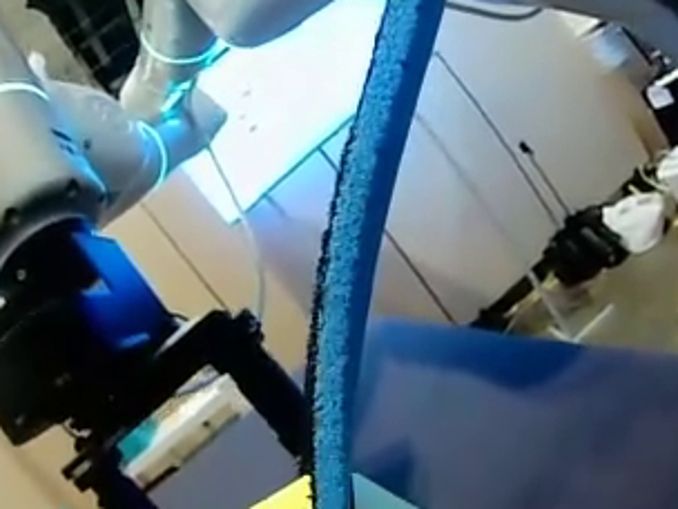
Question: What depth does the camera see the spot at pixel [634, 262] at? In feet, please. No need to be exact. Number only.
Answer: 6

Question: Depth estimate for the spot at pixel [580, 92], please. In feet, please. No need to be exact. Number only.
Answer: 8

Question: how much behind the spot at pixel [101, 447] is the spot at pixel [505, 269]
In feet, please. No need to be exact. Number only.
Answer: 7

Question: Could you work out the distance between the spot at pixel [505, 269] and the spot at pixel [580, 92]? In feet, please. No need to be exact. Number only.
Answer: 4

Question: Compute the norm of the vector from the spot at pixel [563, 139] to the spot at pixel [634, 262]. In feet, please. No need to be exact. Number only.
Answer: 3

